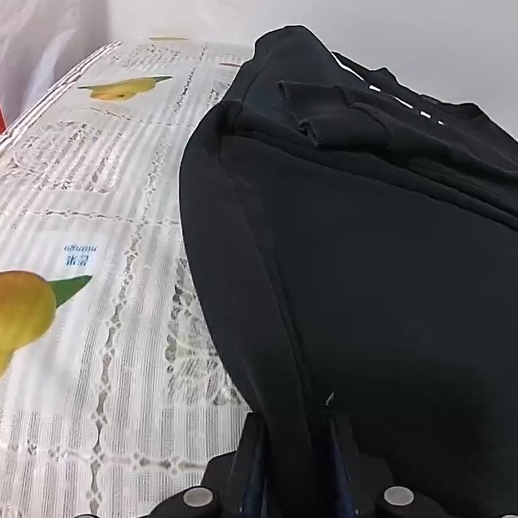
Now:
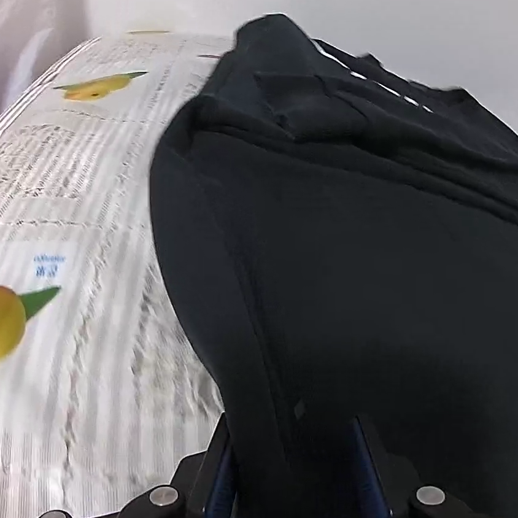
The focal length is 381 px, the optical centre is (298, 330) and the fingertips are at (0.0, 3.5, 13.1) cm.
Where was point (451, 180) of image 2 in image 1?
[463, 191]
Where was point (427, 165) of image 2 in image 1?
[441, 175]
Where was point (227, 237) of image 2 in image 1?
[257, 235]
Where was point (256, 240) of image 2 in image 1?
[284, 239]
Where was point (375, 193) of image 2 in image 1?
[394, 199]
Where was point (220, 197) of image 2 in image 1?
[249, 198]
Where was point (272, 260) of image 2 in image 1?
[299, 258]
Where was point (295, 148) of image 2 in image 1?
[318, 155]
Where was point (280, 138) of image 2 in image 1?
[305, 145]
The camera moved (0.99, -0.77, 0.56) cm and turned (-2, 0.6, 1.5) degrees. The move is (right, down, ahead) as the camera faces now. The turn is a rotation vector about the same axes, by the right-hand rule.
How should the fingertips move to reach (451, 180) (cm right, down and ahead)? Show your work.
Match in image 1: (463, 191)
Lens distortion: too large to triangulate
Depth by eye ≈ 25.5 cm
Right of the camera ≈ 11.6 cm
Down from the camera ≈ -11.3 cm
Offset = (right, down, depth) - fingertips = (11.6, -11.3, 25.5) - (0.0, 3.5, 13.1) = (11.6, -14.8, 12.4) cm
Would closing now pinch that exact spot? no
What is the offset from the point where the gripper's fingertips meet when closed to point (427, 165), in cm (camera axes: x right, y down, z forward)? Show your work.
Match in image 1: (441, 175)
Lens distortion: too large to triangulate
Depth by eye ≈ 25.2 cm
Right of the camera ≈ 9.6 cm
Down from the camera ≈ -12.3 cm
Offset = (right, down, depth) - fingertips = (9.6, -12.3, 25.2) - (0.0, 3.5, 13.1) = (9.6, -15.8, 12.1) cm
Would closing now pinch that exact spot? no
